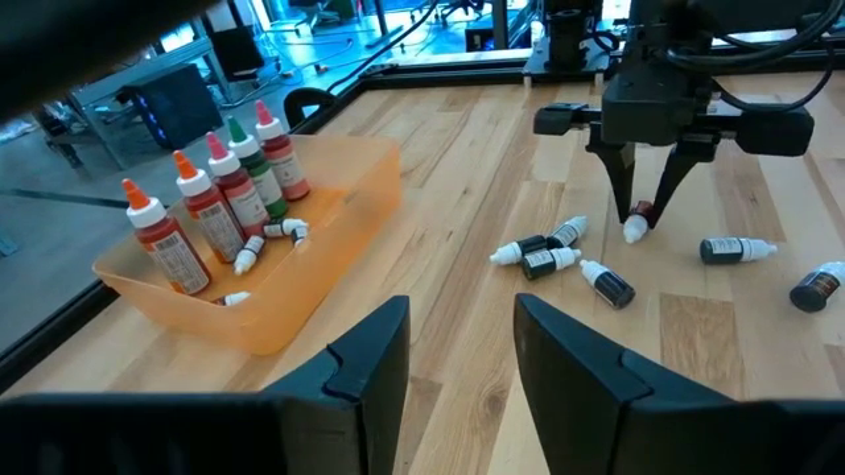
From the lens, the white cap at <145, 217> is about thirty-six centimetres away.
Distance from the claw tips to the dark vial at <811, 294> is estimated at twenty-nine centimetres.
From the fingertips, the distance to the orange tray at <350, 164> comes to forty-one centimetres.
